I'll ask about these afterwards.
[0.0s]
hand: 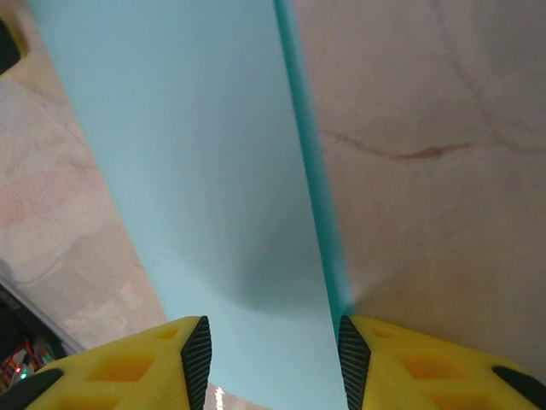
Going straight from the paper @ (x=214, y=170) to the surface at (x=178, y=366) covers 5.1 centimeters.
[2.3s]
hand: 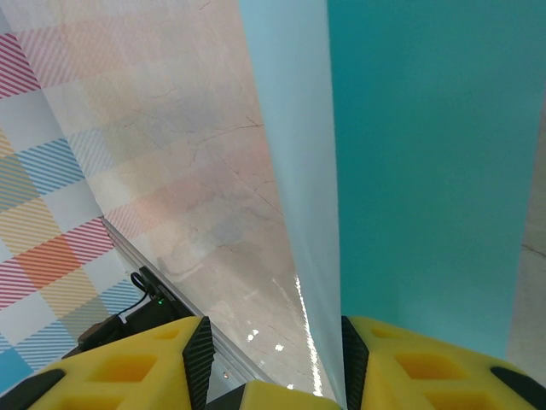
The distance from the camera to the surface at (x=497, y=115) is 7.8 centimeters.
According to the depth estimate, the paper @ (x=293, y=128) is 13.0 centimeters from the camera.
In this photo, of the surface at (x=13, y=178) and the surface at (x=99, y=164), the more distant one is the surface at (x=13, y=178).
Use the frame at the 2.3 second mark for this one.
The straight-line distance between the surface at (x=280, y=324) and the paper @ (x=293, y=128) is 15.8 centimeters.
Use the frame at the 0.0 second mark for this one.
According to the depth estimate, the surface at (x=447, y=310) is 7.3 centimeters from the camera.
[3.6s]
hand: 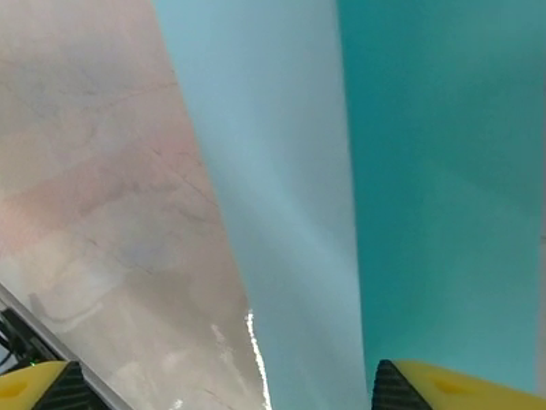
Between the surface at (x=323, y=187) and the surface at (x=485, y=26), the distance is 5.9 centimeters.
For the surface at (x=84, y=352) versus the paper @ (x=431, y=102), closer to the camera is the paper @ (x=431, y=102).
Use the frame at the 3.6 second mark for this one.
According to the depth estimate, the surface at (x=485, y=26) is 9.9 centimeters from the camera.
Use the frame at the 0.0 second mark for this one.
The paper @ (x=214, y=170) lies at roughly 9.5 centimeters from the camera.
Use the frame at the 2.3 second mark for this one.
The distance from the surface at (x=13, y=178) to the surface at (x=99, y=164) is 25.5 centimeters.
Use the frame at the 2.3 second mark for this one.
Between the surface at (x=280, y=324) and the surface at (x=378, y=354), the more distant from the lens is the surface at (x=280, y=324).
